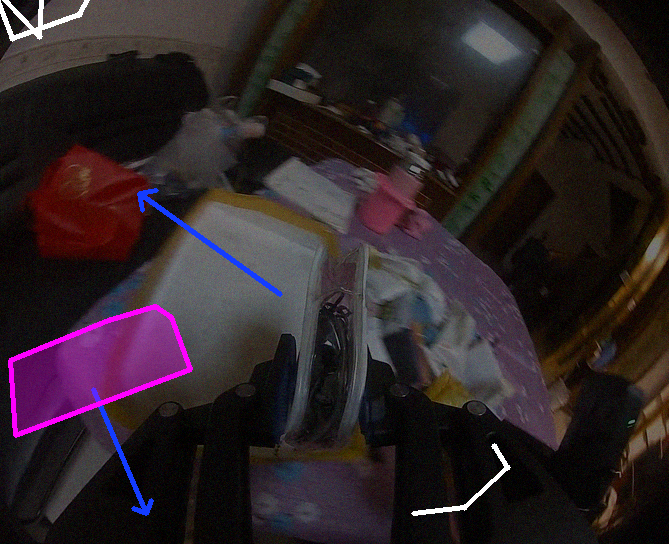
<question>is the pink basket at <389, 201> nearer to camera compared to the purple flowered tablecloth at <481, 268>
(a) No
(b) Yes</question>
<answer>(b) Yes</answer>
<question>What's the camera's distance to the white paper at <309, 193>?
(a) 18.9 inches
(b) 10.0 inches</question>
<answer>(a) 18.9 inches</answer>
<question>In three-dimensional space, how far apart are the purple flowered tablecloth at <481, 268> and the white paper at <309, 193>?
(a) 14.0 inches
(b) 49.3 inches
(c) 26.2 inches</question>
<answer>(c) 26.2 inches</answer>
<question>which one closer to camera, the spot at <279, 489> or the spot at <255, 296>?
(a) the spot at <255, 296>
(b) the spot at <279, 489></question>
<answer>(b) the spot at <279, 489></answer>
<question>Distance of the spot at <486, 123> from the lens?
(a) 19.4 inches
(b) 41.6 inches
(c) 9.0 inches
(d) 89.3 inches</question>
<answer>(b) 41.6 inches</answer>
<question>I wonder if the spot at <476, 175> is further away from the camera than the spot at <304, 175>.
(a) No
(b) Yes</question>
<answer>(b) Yes</answer>
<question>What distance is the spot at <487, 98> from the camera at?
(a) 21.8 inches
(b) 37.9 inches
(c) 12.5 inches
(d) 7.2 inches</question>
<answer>(b) 37.9 inches</answer>
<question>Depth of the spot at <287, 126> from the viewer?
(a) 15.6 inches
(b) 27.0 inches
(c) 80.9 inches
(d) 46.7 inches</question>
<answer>(d) 46.7 inches</answer>
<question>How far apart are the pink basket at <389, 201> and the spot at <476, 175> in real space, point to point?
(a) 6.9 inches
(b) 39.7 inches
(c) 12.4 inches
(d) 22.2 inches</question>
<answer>(b) 39.7 inches</answer>
